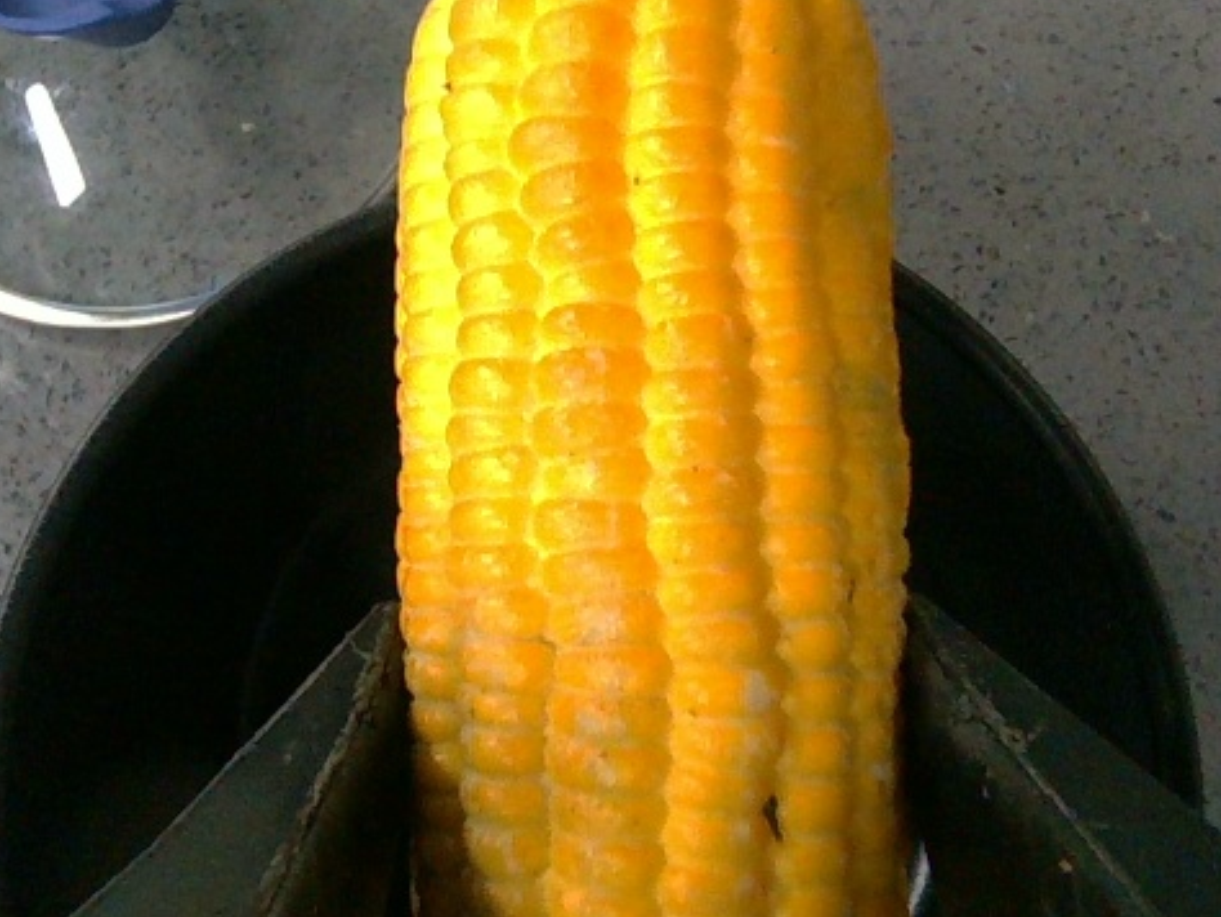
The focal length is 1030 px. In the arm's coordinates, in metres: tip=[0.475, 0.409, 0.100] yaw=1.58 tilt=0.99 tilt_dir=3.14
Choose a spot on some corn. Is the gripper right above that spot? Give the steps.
Corn: pixel (642, 436)
Going straight down, the gripper lands at: (645, 626)
Offset right in the picture ≈ -0.003 m
Offset up in the picture ≈ 0.009 m
Picture right, in the arm's axes = (cos(yaw), sin(yaw)) = (cos(1.58), sin(1.58)) = (-0.009, 1.000)
Picture up, in the arm's axes = (-sin(yaw), cos(yaw)) = (-1.000, -0.009)
Move = offset right * picture right + offset up * picture up = -0.003 * (-0.009, 1.000) + 0.009 * (-1.000, -0.009) = (-0.009, -0.003) m
Target = tip + move = (0.475, 0.409) + (-0.009, -0.003) = (0.466, 0.406) m
Length of the move = sqrt((-0.009)^2 + (-0.003)^2) = 0.009 m
Lined up (within 0.02 m)? 0.009 < 0.02, so yes
